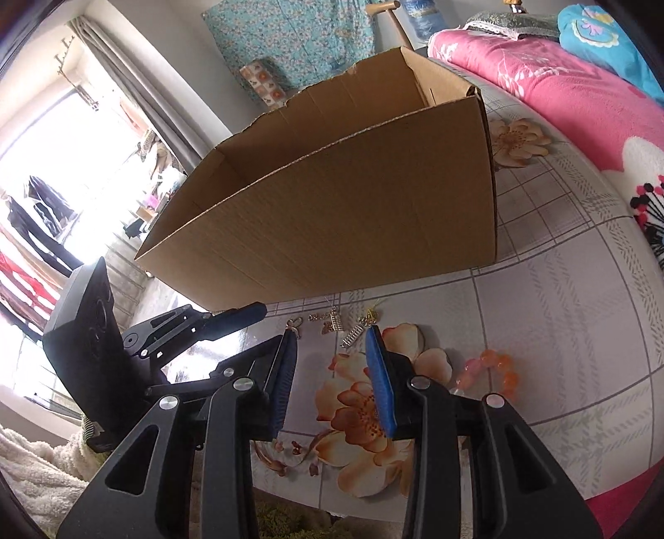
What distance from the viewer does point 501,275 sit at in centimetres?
13.5

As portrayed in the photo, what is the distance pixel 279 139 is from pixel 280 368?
30.9 cm

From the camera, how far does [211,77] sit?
1339 millimetres

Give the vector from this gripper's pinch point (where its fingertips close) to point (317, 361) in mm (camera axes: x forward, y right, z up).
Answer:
(47, -10, -26)

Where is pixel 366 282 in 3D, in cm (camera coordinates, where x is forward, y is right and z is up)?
(17.9, 2.6, -0.6)

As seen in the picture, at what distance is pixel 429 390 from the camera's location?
72 mm

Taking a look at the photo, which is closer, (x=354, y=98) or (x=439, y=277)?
(x=439, y=277)

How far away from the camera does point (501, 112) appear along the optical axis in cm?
19.2

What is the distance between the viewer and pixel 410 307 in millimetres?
162

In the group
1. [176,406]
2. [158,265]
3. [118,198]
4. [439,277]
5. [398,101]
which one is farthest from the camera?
[118,198]

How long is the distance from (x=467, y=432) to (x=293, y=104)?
0.340 meters

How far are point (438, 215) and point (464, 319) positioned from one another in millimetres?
66

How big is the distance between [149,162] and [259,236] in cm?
227.3

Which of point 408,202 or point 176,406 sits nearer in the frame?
point 176,406

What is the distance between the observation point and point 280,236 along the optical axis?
143 mm

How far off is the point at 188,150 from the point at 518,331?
205.8cm

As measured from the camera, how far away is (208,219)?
0.444 ft

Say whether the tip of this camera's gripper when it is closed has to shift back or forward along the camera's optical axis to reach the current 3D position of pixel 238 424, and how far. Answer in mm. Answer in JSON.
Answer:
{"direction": "back", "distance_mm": 70}

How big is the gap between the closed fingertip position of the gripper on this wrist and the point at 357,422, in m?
0.056

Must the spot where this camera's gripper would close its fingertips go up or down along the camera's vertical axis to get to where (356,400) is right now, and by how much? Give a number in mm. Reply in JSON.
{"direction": "down", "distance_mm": 42}

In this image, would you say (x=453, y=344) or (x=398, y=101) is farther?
(x=398, y=101)

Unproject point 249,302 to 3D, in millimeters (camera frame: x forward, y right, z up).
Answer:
(237, -77, -27)

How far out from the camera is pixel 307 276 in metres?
0.180

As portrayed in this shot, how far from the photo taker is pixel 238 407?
65mm

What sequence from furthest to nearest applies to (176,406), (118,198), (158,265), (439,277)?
(118,198)
(158,265)
(439,277)
(176,406)

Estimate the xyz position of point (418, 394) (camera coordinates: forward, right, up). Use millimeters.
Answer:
(72, 29, -38)

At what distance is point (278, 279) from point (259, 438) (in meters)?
0.134
